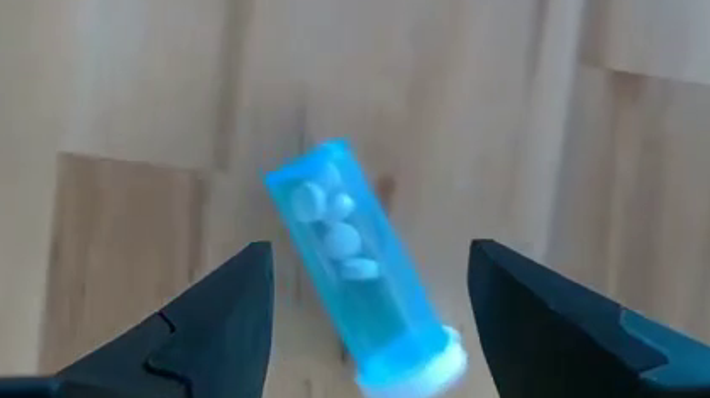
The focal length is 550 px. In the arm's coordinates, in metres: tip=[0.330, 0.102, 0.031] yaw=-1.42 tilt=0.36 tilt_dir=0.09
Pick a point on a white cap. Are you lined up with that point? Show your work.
White cap: pixel (402, 395)
Spot straight below the gripper: (371, 247)
Offset right in the picture ≈ 0.007 m
Offset up in the picture ≈ -0.033 m
Picture right, in the arm's axes = (cos(yaw), sin(yaw)) = (cos(-1.42), sin(-1.42)) = (0.150, -0.989)
Picture up, in the arm's axes = (-sin(yaw), cos(yaw)) = (0.989, 0.150)
Move = offset right × picture right + offset up × picture up = 0.007 × (0.150, -0.989) + (-0.033) × (0.989, 0.150) = (-0.032, -0.012) m
Target = tip + move = (0.330, 0.102) + (-0.032, -0.012) = (0.298, 0.090) m
Length of the move = √((-0.032)² + (-0.012)²) = 0.034 m
Lined up (within 0.02 m)? 0.034 ≥ 0.02, so no
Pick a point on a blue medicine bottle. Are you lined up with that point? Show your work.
Blue medicine bottle: pixel (409, 354)
Spot straight below the gripper: (371, 247)
Offset right in the picture ≈ 0.009 m
Offset up in the picture ≈ -0.024 m
Picture right, in the arm's axes = (cos(yaw), sin(yaw)) = (cos(-1.42), sin(-1.42)) = (0.150, -0.989)
Picture up, in the arm's axes = (-sin(yaw), cos(yaw)) = (0.989, 0.150)
Move = offset right × picture right + offset up × picture up = 0.009 × (0.150, -0.989) + (-0.024) × (0.989, 0.150) = (-0.022, -0.013) m
Target = tip + move = (0.330, 0.102) + (-0.022, -0.013) = (0.308, 0.089) m
Length of the move = √((-0.022)² + (-0.013)²) = 0.026 m
Lined up (within 0.02 m)? 0.026 ≥ 0.02, so no
